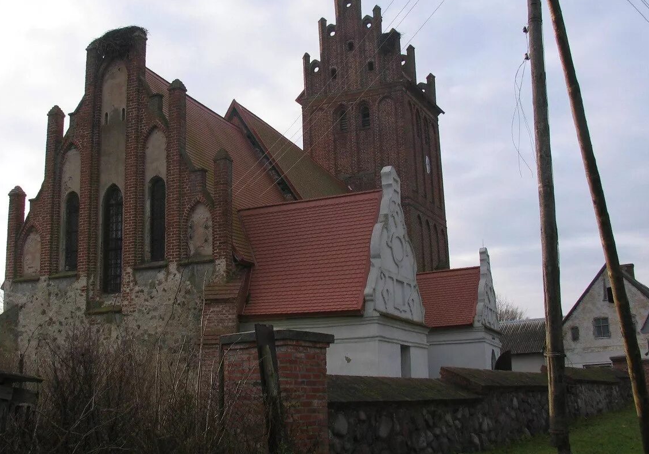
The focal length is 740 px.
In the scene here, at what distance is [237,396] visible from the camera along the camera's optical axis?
687cm

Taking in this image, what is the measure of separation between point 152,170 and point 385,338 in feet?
24.4

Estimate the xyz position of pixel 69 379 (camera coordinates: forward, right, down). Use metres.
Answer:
(5.98, -2.09, 1.24)

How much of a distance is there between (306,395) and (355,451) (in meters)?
1.30

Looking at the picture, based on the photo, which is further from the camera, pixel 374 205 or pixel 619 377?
pixel 619 377

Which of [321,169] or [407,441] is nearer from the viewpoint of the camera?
[407,441]

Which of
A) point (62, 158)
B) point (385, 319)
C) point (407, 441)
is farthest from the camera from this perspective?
point (62, 158)

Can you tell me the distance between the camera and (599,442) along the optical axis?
42.2 feet

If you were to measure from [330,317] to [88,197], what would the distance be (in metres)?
7.55

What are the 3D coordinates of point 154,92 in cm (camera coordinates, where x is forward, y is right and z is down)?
(1971, -457, -361)

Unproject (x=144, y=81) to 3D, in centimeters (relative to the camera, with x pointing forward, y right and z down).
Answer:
(1969, -481, -389)

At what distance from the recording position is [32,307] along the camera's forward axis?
769 inches

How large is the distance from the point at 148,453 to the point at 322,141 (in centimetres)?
3055

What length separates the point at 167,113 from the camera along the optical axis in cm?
1940

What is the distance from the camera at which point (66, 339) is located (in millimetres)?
7180

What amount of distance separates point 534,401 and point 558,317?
16.6ft

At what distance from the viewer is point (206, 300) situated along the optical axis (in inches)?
670

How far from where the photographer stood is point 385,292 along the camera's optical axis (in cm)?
1776

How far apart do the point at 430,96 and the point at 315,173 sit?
1073cm

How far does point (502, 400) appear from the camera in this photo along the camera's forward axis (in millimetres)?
12494

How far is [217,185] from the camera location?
18.0 metres

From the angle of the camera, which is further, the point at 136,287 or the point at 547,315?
the point at 136,287

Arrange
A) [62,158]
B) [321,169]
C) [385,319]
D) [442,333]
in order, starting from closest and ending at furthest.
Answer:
[385,319] → [62,158] → [442,333] → [321,169]
